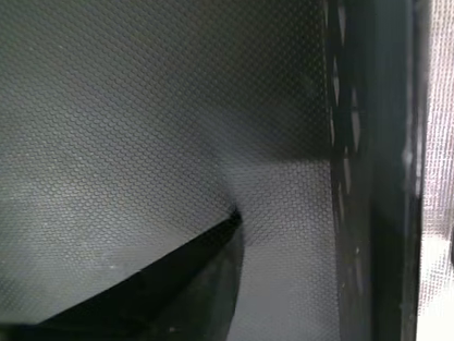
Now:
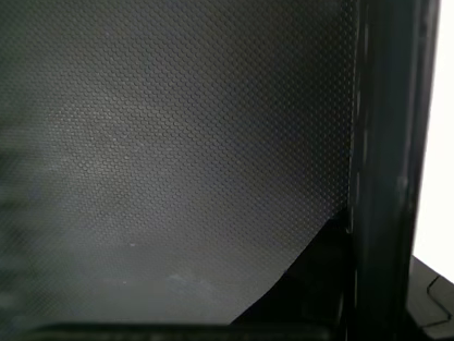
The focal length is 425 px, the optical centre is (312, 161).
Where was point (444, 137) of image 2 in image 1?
out of view
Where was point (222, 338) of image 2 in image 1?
on the gripper
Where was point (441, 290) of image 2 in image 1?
on the gripper
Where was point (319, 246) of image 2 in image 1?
on the gripper
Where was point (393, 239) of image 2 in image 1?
on the gripper
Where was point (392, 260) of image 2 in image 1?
on the gripper
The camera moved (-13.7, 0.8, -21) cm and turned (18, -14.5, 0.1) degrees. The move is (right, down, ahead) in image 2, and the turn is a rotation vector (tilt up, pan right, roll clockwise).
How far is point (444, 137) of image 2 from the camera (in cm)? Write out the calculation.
Match in image 1: out of view, so can't triangulate
Estimated depth ≈ 26.2 cm
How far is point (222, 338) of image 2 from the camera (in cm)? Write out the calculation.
Match in image 1: it moves with the camera, so can't triangulate
Estimated depth ≈ 3.5 cm
